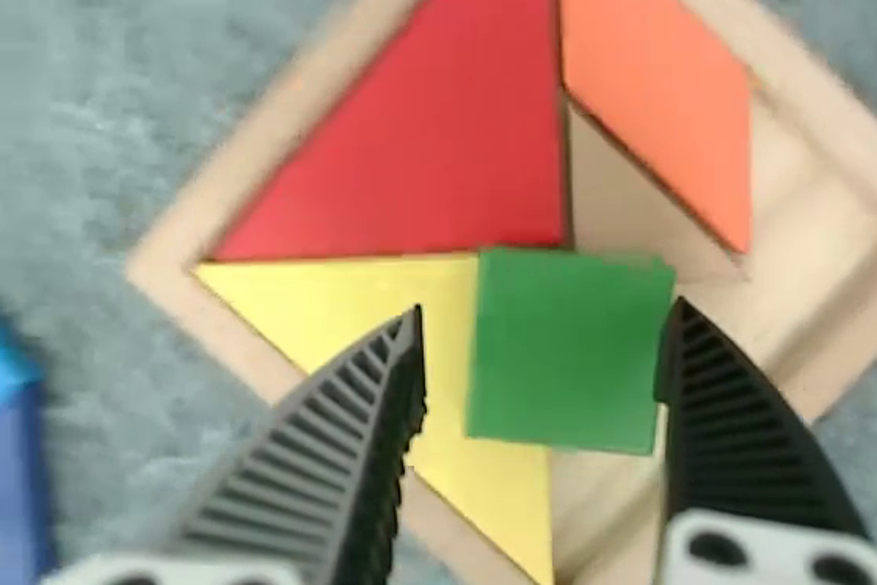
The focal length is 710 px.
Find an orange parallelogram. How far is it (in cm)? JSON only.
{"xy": [659, 83], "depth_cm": 13.5}
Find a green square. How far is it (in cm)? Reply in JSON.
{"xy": [564, 350], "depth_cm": 13.0}
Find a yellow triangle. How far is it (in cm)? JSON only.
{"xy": [344, 303], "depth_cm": 14.2}
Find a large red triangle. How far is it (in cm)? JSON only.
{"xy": [424, 130], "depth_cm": 13.8}
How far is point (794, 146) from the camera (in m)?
0.142
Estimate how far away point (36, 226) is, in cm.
15.0
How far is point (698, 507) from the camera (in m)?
0.082
